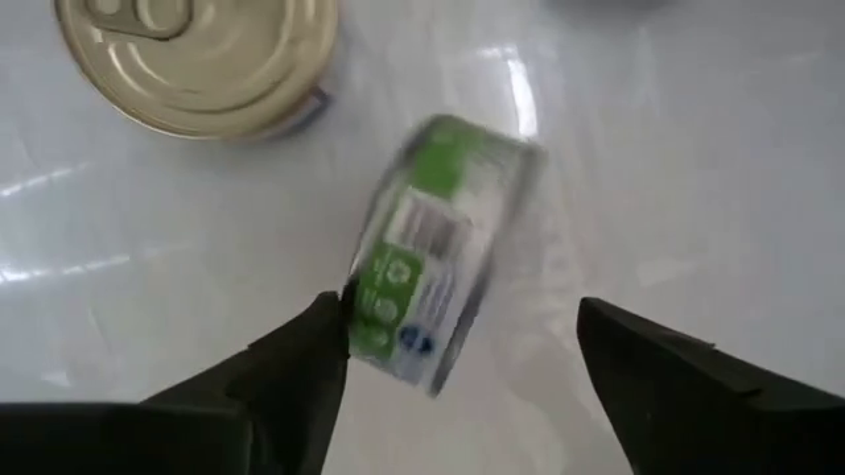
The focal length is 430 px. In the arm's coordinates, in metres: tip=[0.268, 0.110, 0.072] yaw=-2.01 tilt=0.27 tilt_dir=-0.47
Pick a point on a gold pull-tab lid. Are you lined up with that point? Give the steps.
Gold pull-tab lid: at (148, 19)
Going straight down, the gripper lands at: (469, 311)
Offset right in the picture ≈ -0.096 m
Offset up in the picture ≈ 0.083 m
Picture right, in the arm's axes = (cos(yaw), sin(yaw)) = (cos(-2.01), sin(-2.01)) = (-0.425, -0.905)
Picture up, in the arm's axes = (-sin(yaw), cos(yaw)) = (0.905, -0.425)
Move = offset right * picture right + offset up * picture up = -0.096 * (-0.425, -0.905) + 0.083 * (0.905, -0.425) = (0.116, 0.052) m
Goal = tip + move = (0.268, 0.110) + (0.116, 0.052) = (0.384, 0.162) m
Length of the move = sqrt(0.116^2 + 0.052^2) = 0.127 m
Lined up (within 0.02 m)? 0.127 >= 0.02, so no
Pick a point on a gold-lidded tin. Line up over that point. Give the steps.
Gold-lidded tin: at (206, 66)
Going straight down, the gripper lands at: (469, 311)
Offset right in the picture ≈ -0.079 m
Offset up in the picture ≈ 0.069 m
Picture right, in the arm's axes = (cos(yaw), sin(yaw)) = (cos(-2.01), sin(-2.01)) = (-0.425, -0.905)
Picture up, in the arm's axes = (-sin(yaw), cos(yaw)) = (0.905, -0.425)
Move = offset right * picture right + offset up * picture up = -0.079 * (-0.425, -0.905) + 0.069 * (0.905, -0.425) = (0.096, 0.042) m
Goal = tip + move = (0.268, 0.110) + (0.096, 0.042) = (0.364, 0.152) m
Length of the move = sqrt(0.096^2 + 0.042^2) = 0.105 m
Lined up before the move (within 0.02 m)? 0.105 >= 0.02, so no
